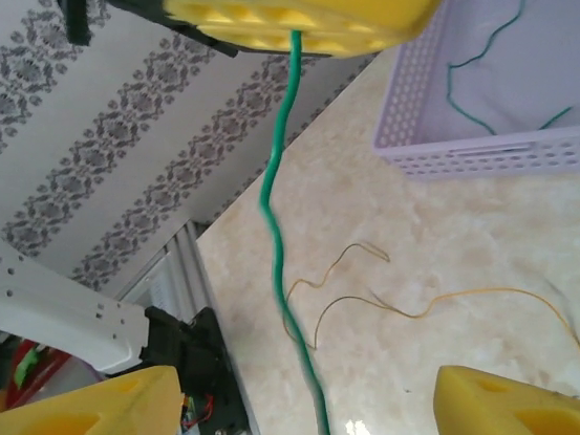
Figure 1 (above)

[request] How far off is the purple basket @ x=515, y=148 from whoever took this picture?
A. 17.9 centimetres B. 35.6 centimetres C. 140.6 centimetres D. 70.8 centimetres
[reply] B
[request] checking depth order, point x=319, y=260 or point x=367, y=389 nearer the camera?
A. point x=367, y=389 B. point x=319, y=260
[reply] A
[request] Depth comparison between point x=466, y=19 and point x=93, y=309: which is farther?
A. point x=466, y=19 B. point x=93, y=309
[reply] A
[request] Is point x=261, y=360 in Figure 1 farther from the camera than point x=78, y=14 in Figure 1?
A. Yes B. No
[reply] A
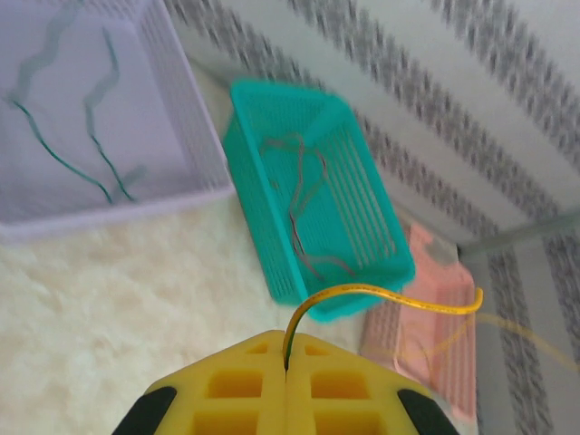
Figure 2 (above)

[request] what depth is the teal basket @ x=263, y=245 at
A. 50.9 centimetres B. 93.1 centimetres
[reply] A
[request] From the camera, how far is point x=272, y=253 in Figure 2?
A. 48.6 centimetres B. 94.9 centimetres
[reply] A
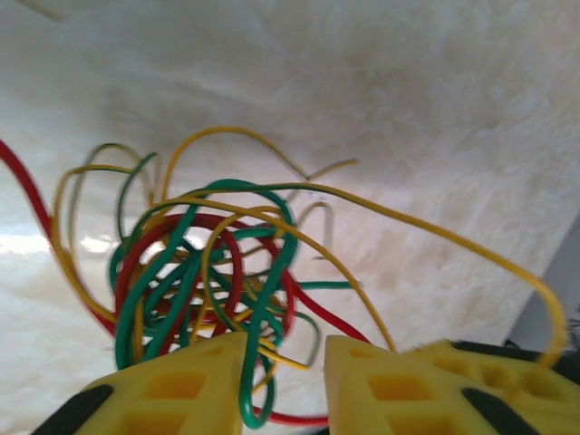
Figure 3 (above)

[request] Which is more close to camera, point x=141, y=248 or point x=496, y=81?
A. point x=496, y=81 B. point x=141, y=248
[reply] B
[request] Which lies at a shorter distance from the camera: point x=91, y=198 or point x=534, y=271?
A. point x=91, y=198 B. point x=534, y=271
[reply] A
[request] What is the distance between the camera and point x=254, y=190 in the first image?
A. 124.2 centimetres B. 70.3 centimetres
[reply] B
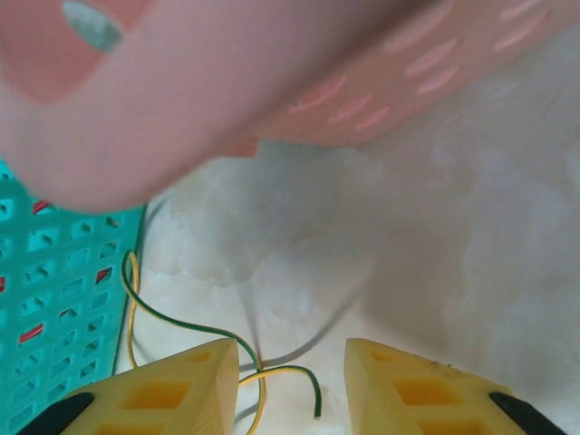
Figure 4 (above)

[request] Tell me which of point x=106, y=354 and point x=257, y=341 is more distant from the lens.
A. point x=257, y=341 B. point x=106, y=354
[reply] B
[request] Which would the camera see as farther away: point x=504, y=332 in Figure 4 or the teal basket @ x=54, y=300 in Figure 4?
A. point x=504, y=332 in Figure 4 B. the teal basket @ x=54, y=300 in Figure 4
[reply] B
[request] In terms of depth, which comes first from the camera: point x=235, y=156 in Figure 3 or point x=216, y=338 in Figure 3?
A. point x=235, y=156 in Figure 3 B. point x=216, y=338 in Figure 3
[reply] B
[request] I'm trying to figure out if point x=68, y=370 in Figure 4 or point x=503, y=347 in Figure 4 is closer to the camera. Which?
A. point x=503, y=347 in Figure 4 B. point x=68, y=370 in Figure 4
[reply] A
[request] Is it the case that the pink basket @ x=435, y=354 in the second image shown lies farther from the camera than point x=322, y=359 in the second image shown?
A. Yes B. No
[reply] A
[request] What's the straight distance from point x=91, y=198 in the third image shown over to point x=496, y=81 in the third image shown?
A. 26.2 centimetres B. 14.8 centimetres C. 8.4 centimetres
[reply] A
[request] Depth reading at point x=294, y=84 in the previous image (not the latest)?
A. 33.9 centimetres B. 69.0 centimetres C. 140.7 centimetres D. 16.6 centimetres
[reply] D
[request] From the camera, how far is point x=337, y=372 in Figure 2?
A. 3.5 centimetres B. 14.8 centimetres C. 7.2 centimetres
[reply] C
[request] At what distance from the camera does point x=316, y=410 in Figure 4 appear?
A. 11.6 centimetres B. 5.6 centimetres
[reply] A
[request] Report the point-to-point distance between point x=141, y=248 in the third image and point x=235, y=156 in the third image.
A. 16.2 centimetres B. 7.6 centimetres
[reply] B
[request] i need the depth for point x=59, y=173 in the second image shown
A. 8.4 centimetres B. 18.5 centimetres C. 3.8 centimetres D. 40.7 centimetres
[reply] D
